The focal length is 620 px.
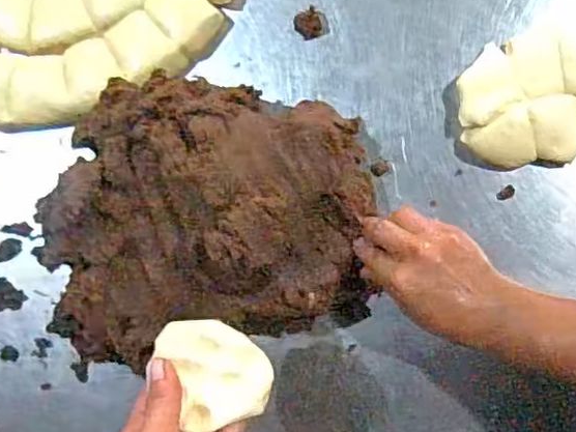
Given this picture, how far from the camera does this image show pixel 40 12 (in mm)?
581

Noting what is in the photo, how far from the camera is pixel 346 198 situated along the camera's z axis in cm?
50.4

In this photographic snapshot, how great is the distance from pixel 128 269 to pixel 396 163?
0.232 m

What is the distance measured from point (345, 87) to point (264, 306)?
205 millimetres

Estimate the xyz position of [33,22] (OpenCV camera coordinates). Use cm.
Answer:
(-19.8, -15.9, 58.3)

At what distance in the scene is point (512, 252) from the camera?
517 mm

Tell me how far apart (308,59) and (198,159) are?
0.502 ft

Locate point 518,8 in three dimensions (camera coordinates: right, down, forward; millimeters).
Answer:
(206, -186, 524)

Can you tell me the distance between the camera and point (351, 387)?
1.798ft

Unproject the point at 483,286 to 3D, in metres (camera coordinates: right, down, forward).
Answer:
(0.150, 0.054, 0.449)

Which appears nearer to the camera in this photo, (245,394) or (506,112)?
(245,394)

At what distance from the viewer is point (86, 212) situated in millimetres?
521

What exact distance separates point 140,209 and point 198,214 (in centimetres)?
5.2

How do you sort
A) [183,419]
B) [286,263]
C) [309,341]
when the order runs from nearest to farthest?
[183,419], [286,263], [309,341]

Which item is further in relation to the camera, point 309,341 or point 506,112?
point 309,341

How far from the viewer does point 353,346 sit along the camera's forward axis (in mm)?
548

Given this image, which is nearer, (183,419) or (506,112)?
(183,419)

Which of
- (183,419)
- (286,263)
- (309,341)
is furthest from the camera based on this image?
(309,341)

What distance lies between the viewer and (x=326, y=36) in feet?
1.833

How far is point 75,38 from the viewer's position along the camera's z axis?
57.5 cm

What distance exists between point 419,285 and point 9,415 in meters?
0.371

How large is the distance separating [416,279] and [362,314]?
10.4 cm

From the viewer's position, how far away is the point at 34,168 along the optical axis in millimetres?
598
